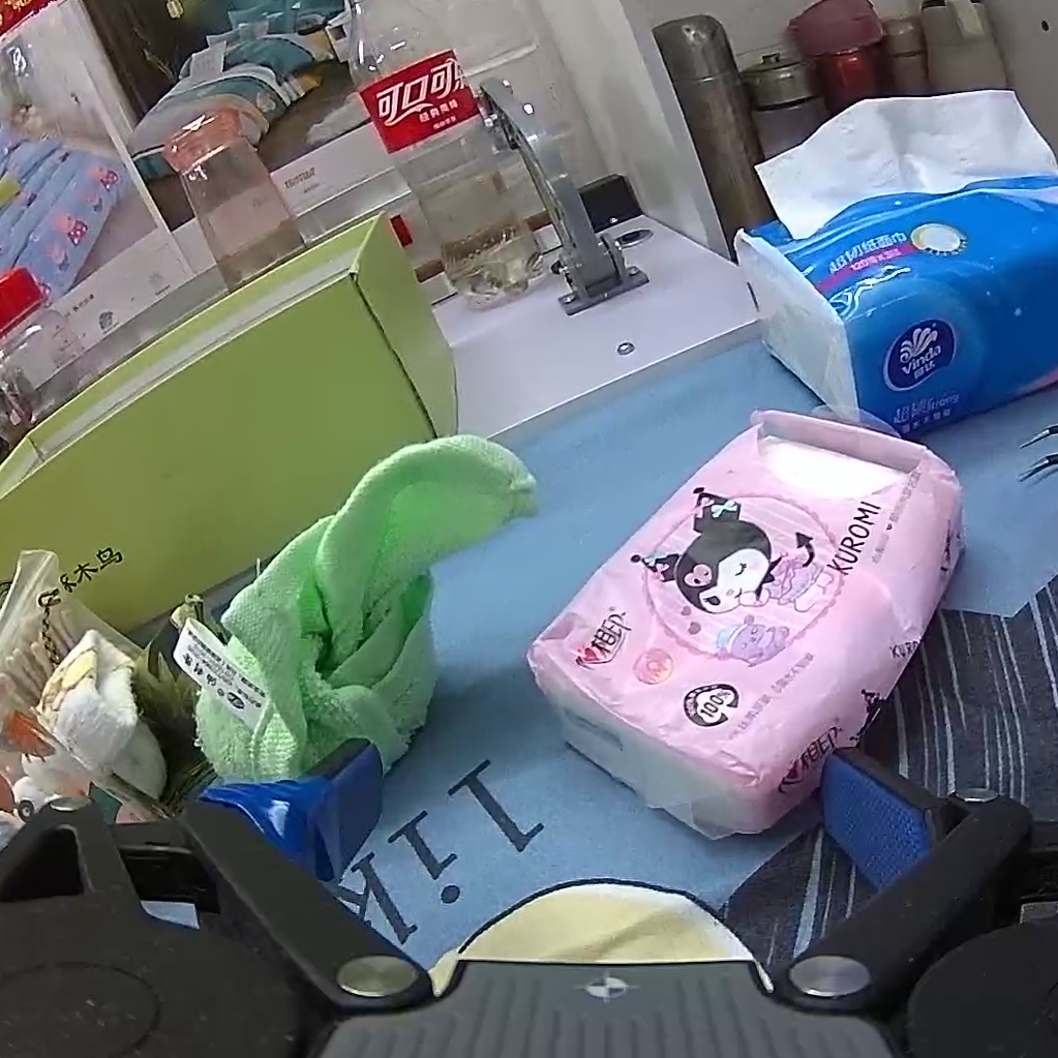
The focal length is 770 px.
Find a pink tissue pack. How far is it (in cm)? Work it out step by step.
Pixel: (751, 611)
Edge pixels: (617, 778), (912, 444)
Apparent span = sqrt((912 - 617)**2 + (778 - 444)**2) = 446 px
Actual span ~ 10.5 cm
Distance from the camera = focal length * actual span / apparent span = 770 * 10.5 / 446 = 18.1 cm
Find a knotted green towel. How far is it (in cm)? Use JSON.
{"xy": [358, 611], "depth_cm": 20.1}
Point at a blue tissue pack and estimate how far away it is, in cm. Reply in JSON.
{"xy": [968, 301], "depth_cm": 21.1}
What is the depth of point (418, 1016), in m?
0.05
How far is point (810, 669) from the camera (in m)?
0.15
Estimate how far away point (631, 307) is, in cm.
38.0
